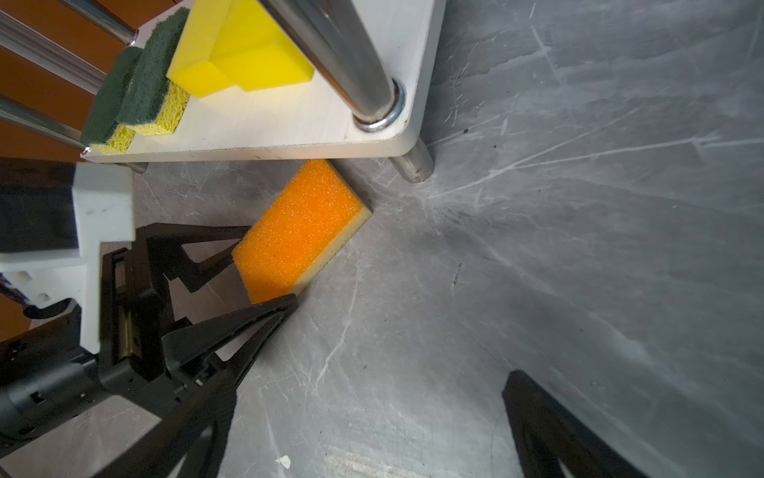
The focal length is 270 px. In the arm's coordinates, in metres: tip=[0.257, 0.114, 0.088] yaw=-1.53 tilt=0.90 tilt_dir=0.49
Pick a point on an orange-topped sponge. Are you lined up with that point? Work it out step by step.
Orange-topped sponge: pixel (316, 213)
Spot straight below the gripper: (432, 359)
Gap right in the image ≈ -0.076 m
Gap up in the image ≈ 0.094 m
Image right, in the arm's axes = (cos(yaw), sin(yaw)) = (cos(-1.53), sin(-1.53)) = (0.041, -0.999)
Image up, in the arm's axes = (-sin(yaw), cos(yaw)) = (0.999, 0.041)
Move = gap right × image right + gap up × image up = -0.076 × (0.041, -0.999) + 0.094 × (0.999, 0.041) = (0.091, 0.080) m
Target = tip + move = (0.257, 0.114) + (0.091, 0.080) = (0.348, 0.194) m
Distance to move = √(0.091² + 0.080²) = 0.121 m
Lined up (within 0.02 m)? 0.121 ≥ 0.02, so no
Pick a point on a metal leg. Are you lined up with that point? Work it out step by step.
Metal leg: pixel (415, 165)
Spot straight below the gripper: (432, 359)
Gap right in the image ≈ 0.003 m
Gap up in the image ≈ 0.111 m
Image right, in the arm's axes = (cos(yaw), sin(yaw)) = (cos(-1.53), sin(-1.53)) = (0.041, -0.999)
Image up, in the arm's axes = (-sin(yaw), cos(yaw)) = (0.999, 0.041)
Move = gap right × image right + gap up × image up = 0.003 × (0.041, -0.999) + 0.111 × (0.999, 0.041) = (0.111, 0.002) m
Target = tip + move = (0.257, 0.114) + (0.111, 0.002) = (0.368, 0.116) m
Distance to move = √(0.111² + 0.002²) = 0.111 m
Lined up (within 0.02 m)? 0.111 ≥ 0.02, so no
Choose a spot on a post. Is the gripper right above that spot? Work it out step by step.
Post: pixel (322, 25)
Spot straight below the gripper: (432, 359)
Gap right in the image ≈ 0.002 m
Gap up in the image ≈ 0.114 m
Image right, in the arm's axes = (cos(yaw), sin(yaw)) = (cos(-1.53), sin(-1.53)) = (0.041, -0.999)
Image up, in the arm's axes = (-sin(yaw), cos(yaw)) = (0.999, 0.041)
Move = gap right × image right + gap up × image up = 0.002 × (0.041, -0.999) + 0.114 × (0.999, 0.041) = (0.114, 0.003) m
Target = tip + move = (0.257, 0.114) + (0.114, 0.003) = (0.371, 0.117) m
Distance to move = √(0.114² + 0.003²) = 0.114 m
Lined up (within 0.02 m)? 0.114 ≥ 0.02, so no
